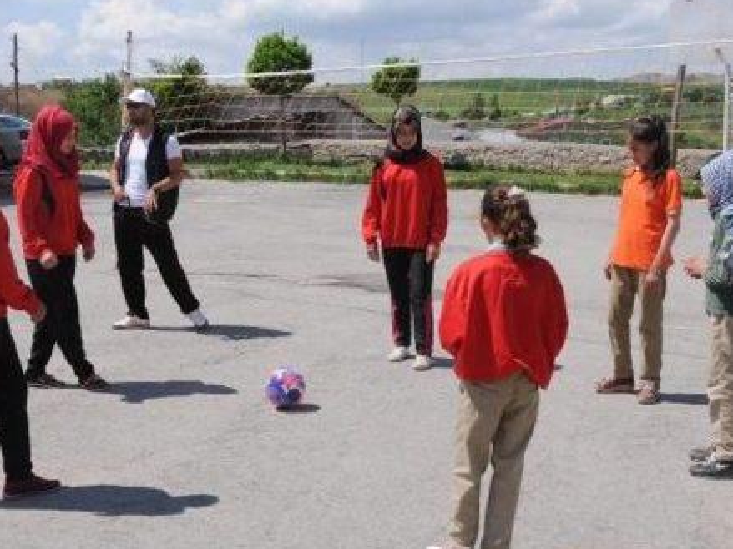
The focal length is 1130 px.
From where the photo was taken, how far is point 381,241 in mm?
7999

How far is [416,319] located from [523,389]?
3607 mm

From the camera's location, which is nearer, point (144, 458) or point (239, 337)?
point (144, 458)

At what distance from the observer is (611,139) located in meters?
24.1

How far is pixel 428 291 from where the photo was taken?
7.98 meters

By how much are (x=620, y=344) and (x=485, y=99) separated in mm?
18524

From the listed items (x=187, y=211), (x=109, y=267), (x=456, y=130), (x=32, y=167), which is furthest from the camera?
(x=456, y=130)

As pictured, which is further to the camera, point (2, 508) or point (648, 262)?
point (648, 262)

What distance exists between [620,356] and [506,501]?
3009 millimetres

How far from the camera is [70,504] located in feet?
16.8

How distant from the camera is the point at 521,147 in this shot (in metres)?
24.3

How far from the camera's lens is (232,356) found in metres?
8.18

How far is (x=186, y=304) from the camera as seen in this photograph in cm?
892

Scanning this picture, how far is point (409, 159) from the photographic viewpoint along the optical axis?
25.7 ft

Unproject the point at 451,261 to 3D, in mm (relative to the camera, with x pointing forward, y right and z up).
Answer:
(12836, 959, 150)

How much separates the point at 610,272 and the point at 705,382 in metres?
1.08

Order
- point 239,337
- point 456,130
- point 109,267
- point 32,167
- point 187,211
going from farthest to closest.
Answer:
point 456,130 → point 187,211 → point 109,267 → point 239,337 → point 32,167

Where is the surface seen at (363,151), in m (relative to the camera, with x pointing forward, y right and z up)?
(26.36, -0.08, 2.87)

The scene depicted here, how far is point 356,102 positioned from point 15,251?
51.3ft

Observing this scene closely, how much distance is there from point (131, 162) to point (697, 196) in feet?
42.4

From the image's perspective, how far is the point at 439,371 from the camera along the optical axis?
25.5 ft

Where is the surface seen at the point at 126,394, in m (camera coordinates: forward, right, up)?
(7.10, -1.52, -0.76)

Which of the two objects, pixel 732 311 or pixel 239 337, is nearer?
pixel 732 311
